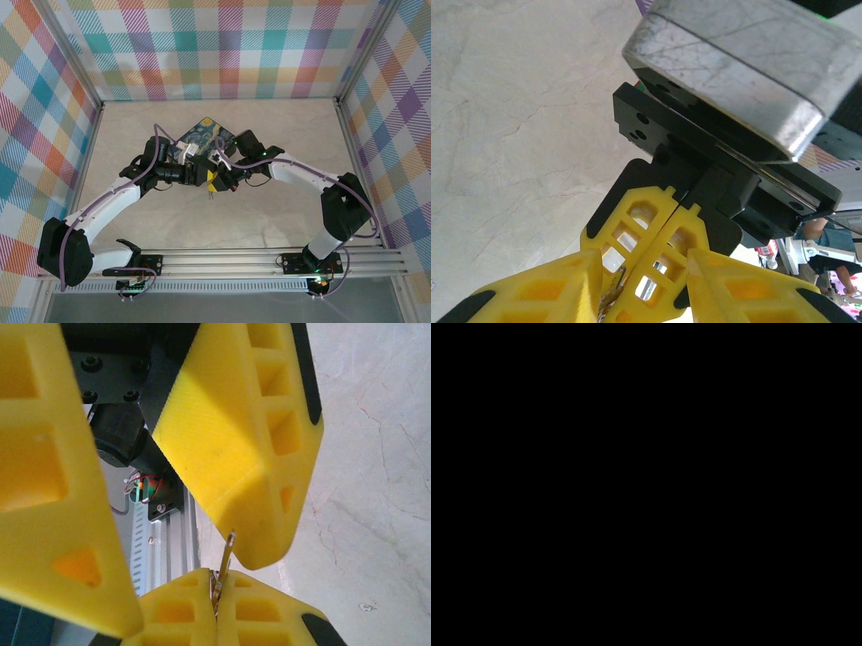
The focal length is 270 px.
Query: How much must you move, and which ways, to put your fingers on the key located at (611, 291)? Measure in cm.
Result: 1.3 centimetres left; 1.7 centimetres down; 0.1 centimetres forward
